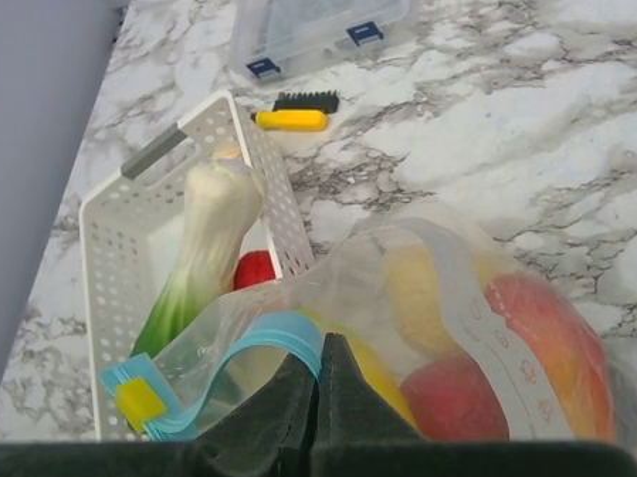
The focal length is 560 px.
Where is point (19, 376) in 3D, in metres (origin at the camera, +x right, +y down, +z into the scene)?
(-0.368, 0.170, 0.689)

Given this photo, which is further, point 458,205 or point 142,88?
point 142,88

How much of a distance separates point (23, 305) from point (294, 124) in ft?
1.608

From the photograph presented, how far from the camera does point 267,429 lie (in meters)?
0.084

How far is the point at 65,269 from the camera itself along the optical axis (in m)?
0.709

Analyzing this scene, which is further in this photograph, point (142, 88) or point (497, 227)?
point (142, 88)

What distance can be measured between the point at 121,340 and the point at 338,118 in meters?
0.293

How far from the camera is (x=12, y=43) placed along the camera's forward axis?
77.6cm

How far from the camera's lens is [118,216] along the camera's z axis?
23.67 inches

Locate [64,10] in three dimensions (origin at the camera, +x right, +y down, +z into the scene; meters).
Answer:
(-0.365, -0.327, 0.837)

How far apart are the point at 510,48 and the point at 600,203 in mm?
162

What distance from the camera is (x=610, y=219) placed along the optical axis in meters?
0.371

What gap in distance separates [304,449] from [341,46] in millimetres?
510

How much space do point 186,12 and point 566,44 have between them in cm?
51.0

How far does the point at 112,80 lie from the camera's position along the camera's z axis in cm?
80.3

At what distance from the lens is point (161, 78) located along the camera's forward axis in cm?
73.8

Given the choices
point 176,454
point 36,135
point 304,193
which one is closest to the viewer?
point 176,454

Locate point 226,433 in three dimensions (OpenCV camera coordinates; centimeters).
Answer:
(-1.4, 2.9, 8.2)

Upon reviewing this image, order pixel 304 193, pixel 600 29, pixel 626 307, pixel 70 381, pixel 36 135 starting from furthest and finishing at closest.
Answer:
pixel 36 135 → pixel 70 381 → pixel 304 193 → pixel 600 29 → pixel 626 307

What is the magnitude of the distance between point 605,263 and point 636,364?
2.73 inches

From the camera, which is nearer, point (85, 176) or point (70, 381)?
point (70, 381)

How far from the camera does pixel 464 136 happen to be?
457 millimetres

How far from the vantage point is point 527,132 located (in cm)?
42.8
